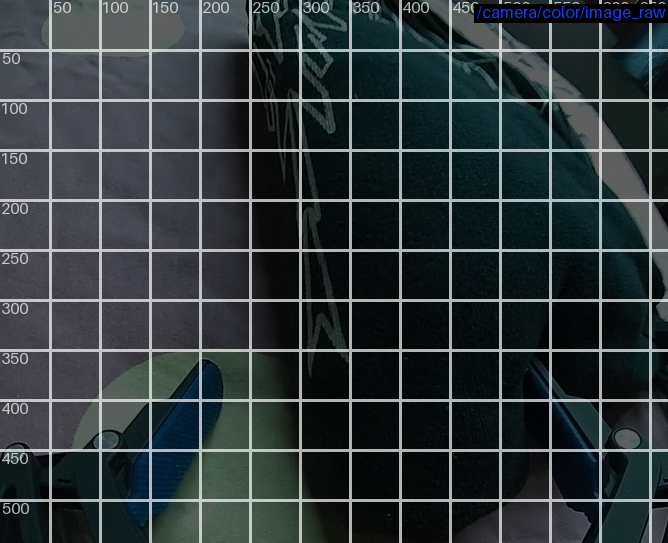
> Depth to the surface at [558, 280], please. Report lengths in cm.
approximately 9.6 cm
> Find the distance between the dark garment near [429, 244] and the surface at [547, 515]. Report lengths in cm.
approximately 16.3 cm
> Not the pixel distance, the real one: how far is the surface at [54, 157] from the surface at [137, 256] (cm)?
approximately 7.7 cm
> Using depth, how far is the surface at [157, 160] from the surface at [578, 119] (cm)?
approximately 66.3 cm
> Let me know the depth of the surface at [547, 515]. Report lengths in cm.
approximately 13.7 cm
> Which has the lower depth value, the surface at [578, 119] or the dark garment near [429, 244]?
the dark garment near [429, 244]
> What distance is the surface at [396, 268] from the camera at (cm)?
approximately 8.9 cm
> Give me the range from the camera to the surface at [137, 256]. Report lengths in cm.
approximately 12.9 cm
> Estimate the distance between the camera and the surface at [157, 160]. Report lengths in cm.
approximately 15.3 cm
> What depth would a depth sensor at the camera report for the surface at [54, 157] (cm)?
approximately 13.6 cm
